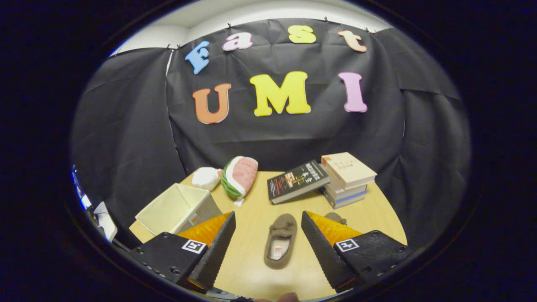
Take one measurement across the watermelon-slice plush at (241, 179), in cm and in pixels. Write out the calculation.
True span ≈ 15.4 cm
Edges: (222, 170), (252, 185)
Apparent span = √((252 − 222)² + (185 − 170)²) = 34 px
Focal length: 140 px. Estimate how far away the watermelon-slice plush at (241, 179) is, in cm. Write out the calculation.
Distance = focal length × true span ÷ apparent span = 140 × 15.4 ÷ 34 = 63.4 cm
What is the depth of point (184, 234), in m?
0.07
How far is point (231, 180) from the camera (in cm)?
54.3
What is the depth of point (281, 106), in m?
0.77
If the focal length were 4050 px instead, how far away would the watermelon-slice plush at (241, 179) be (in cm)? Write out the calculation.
Distance = focal length × true span ÷ apparent span = 4050 × 15.4 ÷ 34 = 1834.4 cm
